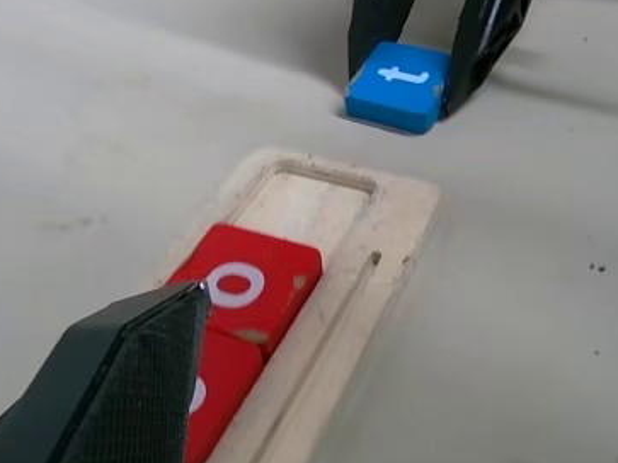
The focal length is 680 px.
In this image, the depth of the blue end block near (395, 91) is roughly twenty-two centimetres.
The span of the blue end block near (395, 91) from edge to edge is three centimetres.
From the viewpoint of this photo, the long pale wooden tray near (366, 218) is nineteen centimetres away.
